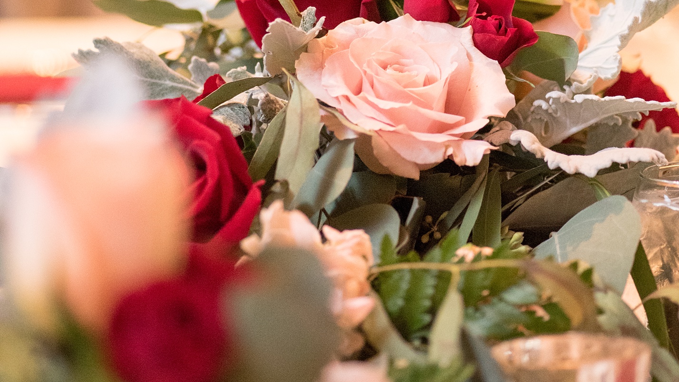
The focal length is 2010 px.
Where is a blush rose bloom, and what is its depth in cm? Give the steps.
Pixel: (406, 93)
Opposite edges: (299, 58), (506, 114)
Span in pixels = √((506 − 299)² + (114 − 58)²) = 214 px
Real span ≈ 9.5 cm
Depth = focal length × real span / span in pixels = 2010 × 9.5 / 214 = 89.2 cm
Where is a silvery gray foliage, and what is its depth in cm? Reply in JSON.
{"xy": [637, 7], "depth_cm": 95.7}
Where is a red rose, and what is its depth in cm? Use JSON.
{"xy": [175, 336], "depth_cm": 63.0}
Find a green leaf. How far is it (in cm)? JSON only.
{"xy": [277, 336], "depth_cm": 63.7}
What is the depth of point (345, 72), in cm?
89.7
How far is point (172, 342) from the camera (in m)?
0.629
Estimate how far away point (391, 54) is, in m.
0.907
